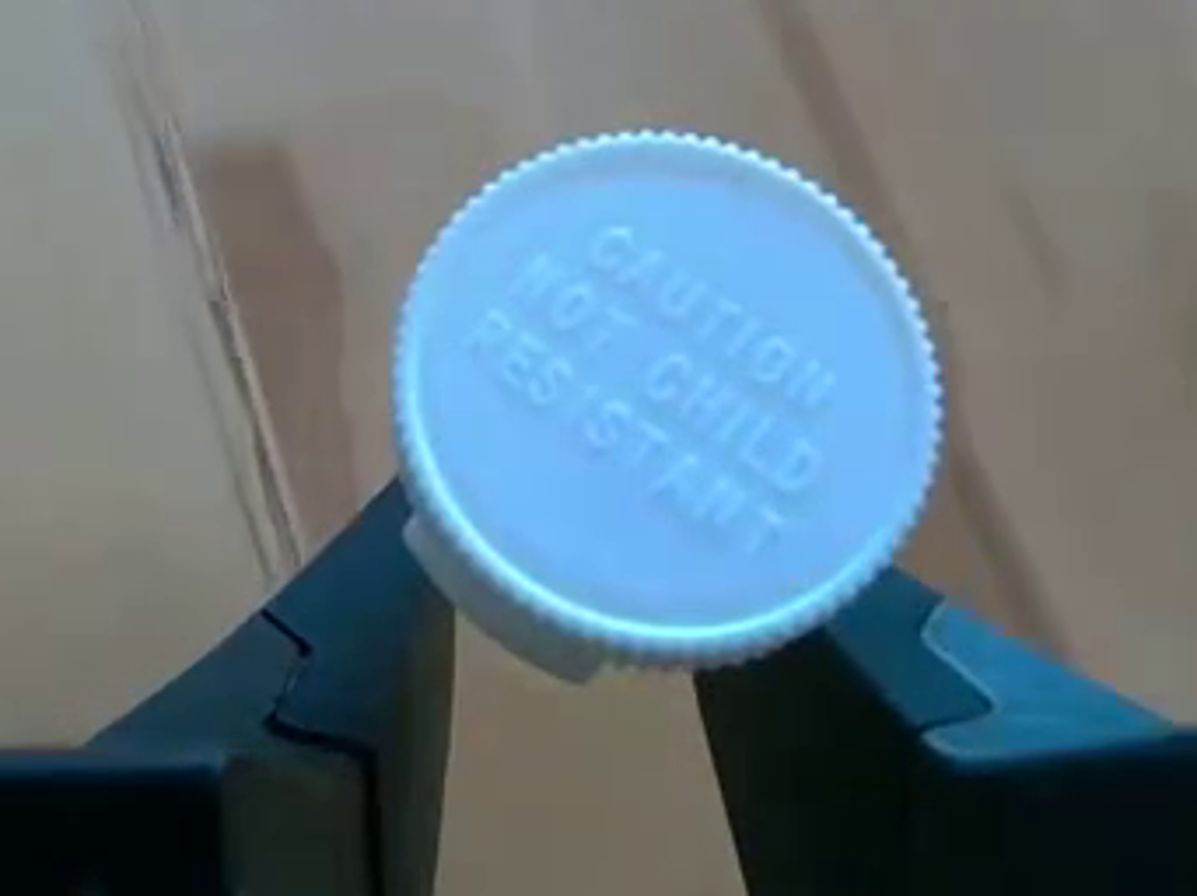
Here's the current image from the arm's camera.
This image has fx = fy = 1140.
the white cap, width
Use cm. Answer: Around 2.8cm across.
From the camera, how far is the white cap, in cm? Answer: Its depth is about 5.8cm.
